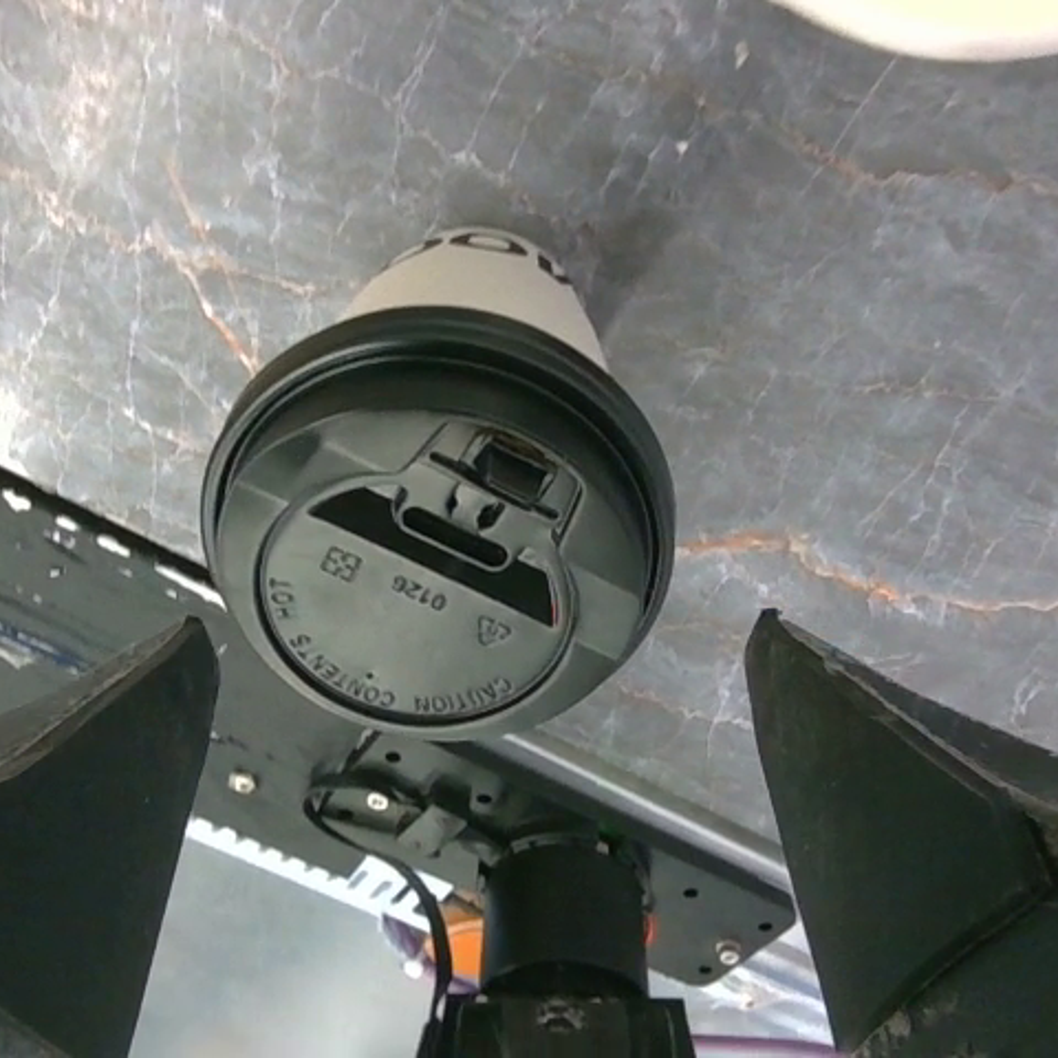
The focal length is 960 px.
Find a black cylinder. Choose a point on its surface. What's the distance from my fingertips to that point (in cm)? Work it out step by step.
Where the fingertips would meet: pixel (478, 640), depth ≈ 15.0 cm
Black cylinder: pixel (560, 893), depth ≈ 34.8 cm
Ahead = object depth - fingertip depth = 34.8 - 15.0 = 19.8 cm
Right of the fingertips ≈ 2.8 cm
Down from the fingertips ≈ 11.5 cm
Distance = √(ahead² + right² + down²) = √(19.8² + 2.8² + 11.5²) = 23.1 cm
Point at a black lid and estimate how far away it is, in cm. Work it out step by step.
Position in the image: (437, 497)
Opposite edges: (208, 480), (670, 564)
Size in the image = √((670 - 208)² + (564 - 480)²) = 470 px
Actual size ≈ 8.4 cm
Depth = focal length × actual size / size in the image = 960 × 8.4 / 470 = 17.2 cm
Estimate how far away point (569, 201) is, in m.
0.25
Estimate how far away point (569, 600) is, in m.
0.17
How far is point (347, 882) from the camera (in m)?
0.41
